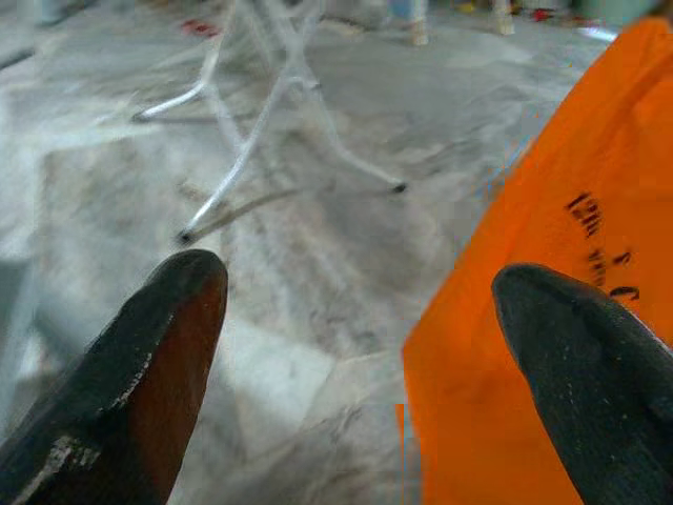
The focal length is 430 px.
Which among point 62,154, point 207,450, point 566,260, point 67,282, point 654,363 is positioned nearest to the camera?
point 654,363

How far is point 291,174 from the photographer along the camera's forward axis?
1.109 metres

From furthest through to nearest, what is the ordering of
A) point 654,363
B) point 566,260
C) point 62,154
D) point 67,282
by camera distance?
point 62,154, point 67,282, point 566,260, point 654,363

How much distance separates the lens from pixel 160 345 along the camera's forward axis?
0.205 feet

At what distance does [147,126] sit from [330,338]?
77.6 centimetres

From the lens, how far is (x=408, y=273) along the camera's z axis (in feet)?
3.159

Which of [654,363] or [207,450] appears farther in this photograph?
[207,450]

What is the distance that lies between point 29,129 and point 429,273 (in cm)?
106.1

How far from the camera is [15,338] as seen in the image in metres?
0.486

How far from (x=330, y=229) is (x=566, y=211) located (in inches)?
26.52

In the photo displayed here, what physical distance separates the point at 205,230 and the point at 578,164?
2.577 ft

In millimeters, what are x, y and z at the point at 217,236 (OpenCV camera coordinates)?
(-280, -33, 952)

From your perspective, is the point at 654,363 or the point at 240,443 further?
the point at 240,443

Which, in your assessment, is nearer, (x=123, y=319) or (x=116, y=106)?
(x=123, y=319)

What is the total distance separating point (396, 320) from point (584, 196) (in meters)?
0.569

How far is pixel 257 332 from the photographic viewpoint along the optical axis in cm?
82.8

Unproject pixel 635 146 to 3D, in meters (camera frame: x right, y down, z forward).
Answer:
(0.227, -0.080, 0.326)

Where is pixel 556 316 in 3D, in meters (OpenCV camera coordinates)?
(0.039, 0.012, 0.077)

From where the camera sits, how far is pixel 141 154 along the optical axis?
107.5 cm

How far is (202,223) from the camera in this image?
965 mm

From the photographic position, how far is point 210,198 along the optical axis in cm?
93.5

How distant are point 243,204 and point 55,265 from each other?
40.8 cm

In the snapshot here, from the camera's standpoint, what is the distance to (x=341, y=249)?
977 millimetres
